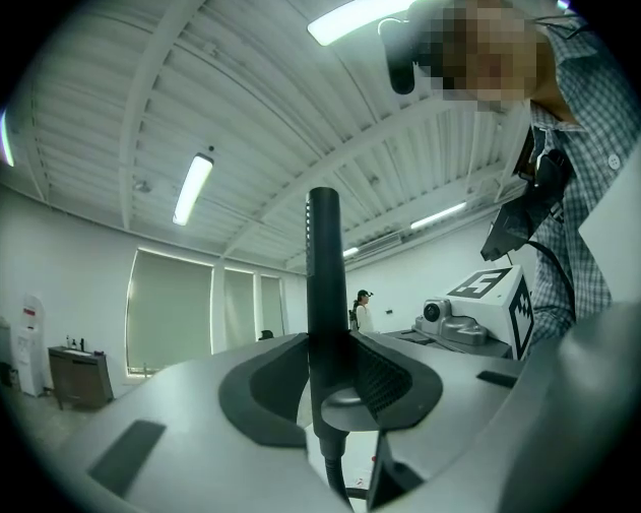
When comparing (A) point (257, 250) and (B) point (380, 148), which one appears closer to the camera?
(B) point (380, 148)

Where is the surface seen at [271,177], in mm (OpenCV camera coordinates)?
(-627, -1015, 1790)

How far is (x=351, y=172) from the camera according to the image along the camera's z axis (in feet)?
6.175

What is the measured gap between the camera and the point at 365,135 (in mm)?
1330

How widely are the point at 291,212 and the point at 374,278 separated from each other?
3.025 metres

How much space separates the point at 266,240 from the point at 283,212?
94.3 cm

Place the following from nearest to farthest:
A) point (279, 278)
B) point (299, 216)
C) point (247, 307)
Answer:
point (299, 216)
point (247, 307)
point (279, 278)

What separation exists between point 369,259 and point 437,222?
209.4 centimetres

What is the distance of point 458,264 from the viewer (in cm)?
302.6

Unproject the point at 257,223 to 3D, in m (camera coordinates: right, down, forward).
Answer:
(-0.988, -0.509, 2.283)

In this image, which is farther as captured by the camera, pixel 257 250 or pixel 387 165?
pixel 257 250

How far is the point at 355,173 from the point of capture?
1.890 meters

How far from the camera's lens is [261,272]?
13.000ft

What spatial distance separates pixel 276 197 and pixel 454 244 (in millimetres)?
4196

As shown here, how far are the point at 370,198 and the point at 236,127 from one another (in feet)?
6.968

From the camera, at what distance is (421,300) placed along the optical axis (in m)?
3.446

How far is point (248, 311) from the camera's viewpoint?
331.0 cm

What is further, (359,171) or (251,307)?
(251,307)

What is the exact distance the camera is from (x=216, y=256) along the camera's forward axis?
3.102 metres

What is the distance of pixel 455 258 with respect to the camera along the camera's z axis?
308.7 cm

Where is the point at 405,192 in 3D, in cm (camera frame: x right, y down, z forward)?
(147.9, -111.4, 234.2)

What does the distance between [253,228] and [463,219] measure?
4.562 m

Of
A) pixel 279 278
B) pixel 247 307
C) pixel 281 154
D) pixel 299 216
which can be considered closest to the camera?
pixel 281 154
